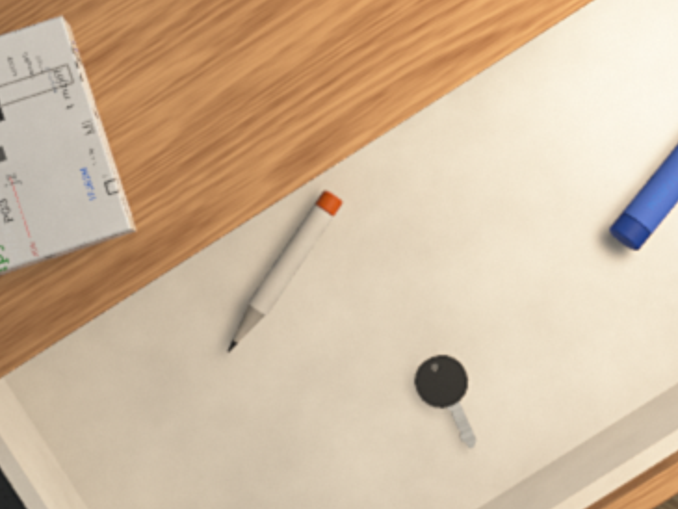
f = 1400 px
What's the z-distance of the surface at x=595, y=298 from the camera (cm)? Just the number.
73.0
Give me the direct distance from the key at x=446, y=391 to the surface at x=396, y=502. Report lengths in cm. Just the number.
6.4
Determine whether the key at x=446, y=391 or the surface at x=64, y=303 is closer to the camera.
surface at x=64, y=303
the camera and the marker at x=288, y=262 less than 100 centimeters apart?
Yes.
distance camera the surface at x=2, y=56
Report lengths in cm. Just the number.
57.6
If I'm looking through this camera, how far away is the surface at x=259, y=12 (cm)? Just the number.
61.1
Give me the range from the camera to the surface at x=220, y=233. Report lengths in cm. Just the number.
60.8
